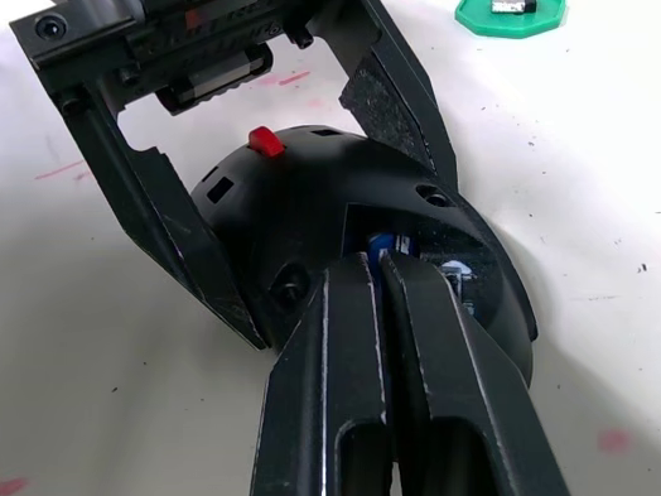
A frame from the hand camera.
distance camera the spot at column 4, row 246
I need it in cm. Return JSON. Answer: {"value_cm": 17.0}
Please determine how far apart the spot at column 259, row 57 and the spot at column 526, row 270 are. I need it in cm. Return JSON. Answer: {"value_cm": 10.1}
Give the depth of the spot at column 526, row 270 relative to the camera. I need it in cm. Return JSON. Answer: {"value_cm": 12.9}
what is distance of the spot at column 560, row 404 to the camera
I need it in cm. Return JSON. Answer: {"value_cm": 10.8}
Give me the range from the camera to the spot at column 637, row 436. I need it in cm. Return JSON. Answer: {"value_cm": 10.2}
